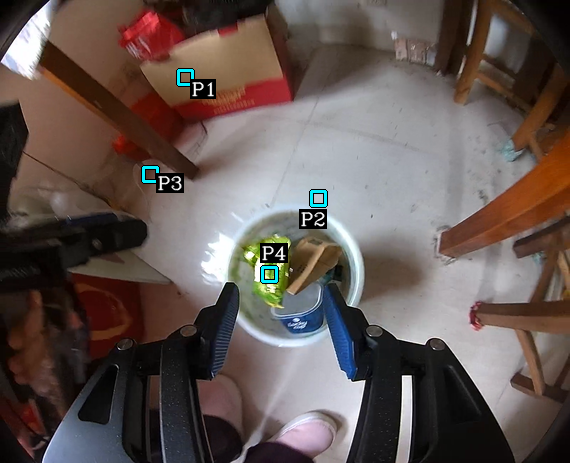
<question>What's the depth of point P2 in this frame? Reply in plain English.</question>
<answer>The camera is separated from point P2 by 0.474 m.</answer>
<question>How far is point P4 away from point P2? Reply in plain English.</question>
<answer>As the crow flies, point P4 to point P2 is 0.269 m.</answer>
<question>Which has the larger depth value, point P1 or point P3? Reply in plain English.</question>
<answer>From the camera's viewpoint, the farther of point P1 and point P3 is point P3.</answer>
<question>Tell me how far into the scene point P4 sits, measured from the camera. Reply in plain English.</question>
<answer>The scene depth at point P4 is 0.258 m.</answer>
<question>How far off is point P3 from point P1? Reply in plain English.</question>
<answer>Point P1 and point P3 sit about 0.356 m from each other.</answer>
